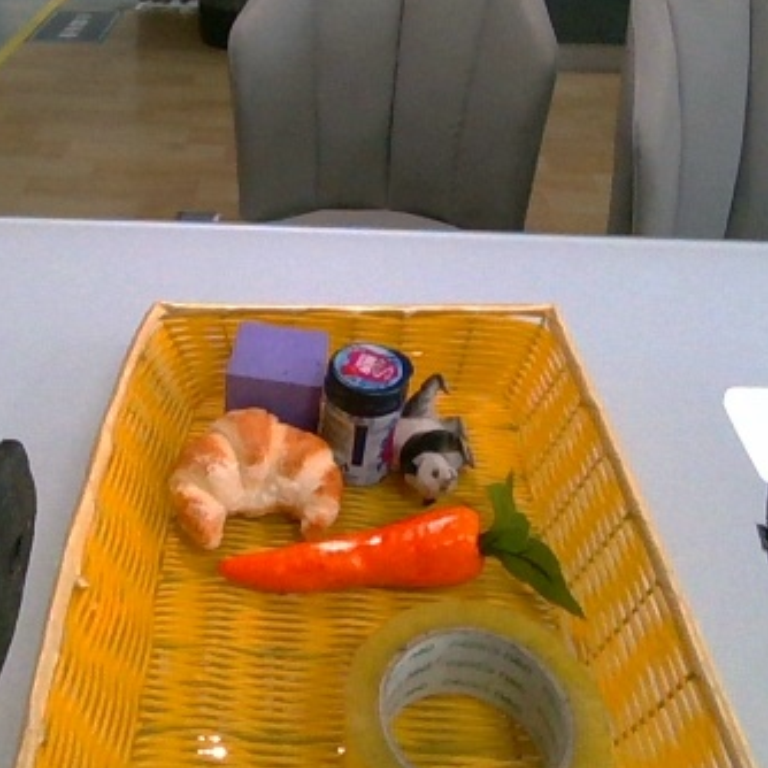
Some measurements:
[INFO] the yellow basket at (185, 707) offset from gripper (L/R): Left 2.6 inches
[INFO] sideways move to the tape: Right 3.0 inches
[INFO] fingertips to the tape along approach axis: 7.7 inches
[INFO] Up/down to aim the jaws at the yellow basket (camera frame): Down
